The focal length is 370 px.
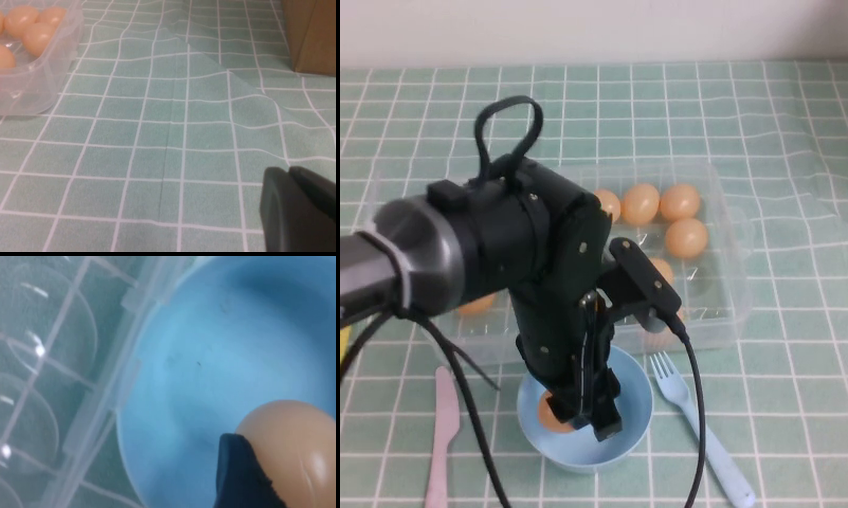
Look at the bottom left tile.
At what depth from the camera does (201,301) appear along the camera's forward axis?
0.16 metres

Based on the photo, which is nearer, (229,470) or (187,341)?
(229,470)

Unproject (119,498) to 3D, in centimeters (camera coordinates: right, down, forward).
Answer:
(-2.5, 6.0, 18.9)

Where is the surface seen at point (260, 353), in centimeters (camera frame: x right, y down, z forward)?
(4.2, -1.3, 16.9)

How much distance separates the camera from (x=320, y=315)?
158 mm

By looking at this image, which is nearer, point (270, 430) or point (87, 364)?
point (270, 430)

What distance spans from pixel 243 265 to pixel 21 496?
15.3cm

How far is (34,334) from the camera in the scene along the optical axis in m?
0.16

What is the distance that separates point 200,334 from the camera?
164mm

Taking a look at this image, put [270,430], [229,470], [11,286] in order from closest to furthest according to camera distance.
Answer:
[229,470], [270,430], [11,286]

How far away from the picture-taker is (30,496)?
0.618 feet

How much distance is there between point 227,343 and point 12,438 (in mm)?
111

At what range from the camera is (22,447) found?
7.08 inches

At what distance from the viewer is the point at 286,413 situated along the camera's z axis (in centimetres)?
12.0

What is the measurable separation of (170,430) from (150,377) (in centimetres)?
2.5

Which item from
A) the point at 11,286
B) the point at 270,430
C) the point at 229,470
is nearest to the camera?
the point at 229,470

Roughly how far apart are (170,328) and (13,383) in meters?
0.08

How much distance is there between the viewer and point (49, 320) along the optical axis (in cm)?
16.2

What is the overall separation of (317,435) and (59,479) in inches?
5.01

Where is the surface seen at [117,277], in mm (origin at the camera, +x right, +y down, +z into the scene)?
(-21, -44, 157)

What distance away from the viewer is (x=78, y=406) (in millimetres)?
174

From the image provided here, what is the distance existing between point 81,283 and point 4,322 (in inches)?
1.50

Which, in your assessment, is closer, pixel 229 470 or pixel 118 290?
pixel 229 470
